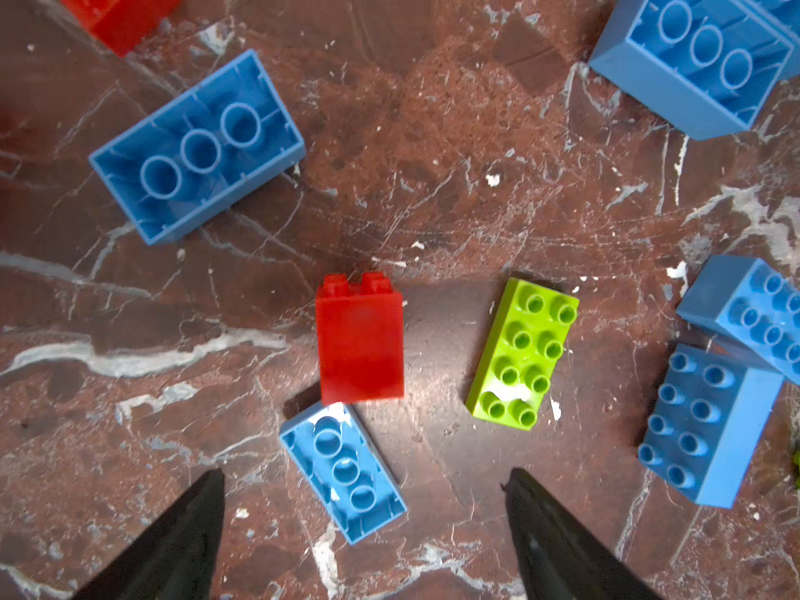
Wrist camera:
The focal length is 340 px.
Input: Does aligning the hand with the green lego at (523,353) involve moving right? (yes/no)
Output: Yes.
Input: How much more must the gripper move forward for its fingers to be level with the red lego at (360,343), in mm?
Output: 43
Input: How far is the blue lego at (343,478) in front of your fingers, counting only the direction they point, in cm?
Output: 4.4
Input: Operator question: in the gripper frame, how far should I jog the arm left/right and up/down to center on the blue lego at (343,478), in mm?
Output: left by 9; down by 52
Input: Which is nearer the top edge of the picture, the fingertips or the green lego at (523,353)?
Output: The green lego at (523,353).
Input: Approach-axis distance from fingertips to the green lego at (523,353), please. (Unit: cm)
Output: 6.6
